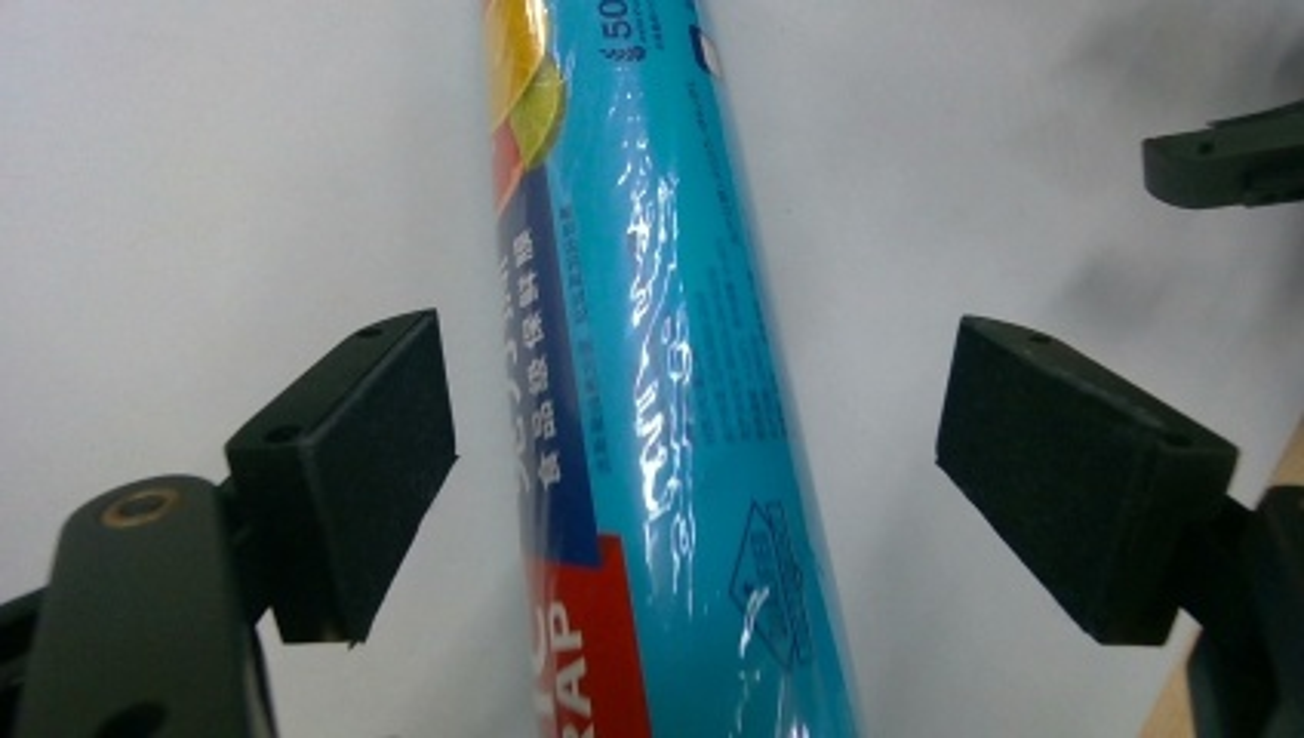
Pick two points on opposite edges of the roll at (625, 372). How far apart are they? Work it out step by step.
Physical size ≈ 5.0 cm
Endpoints: (510, 383), (774, 359)
Size in pixels = √((774 - 510)² + (383 - 359)²) = 265 px
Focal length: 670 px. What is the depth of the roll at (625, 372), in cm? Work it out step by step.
Depth = focal length · physical size / size in pixels = 670 · 5.0 / 265 = 12.6 cm
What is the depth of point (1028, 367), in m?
0.087
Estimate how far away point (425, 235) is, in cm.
18.5
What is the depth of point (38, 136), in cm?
18.8
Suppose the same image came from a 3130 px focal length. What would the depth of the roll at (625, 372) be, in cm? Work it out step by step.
Depth = focal length · physical size / size in pixels = 3130 · 5.0 / 265 = 59.1 cm
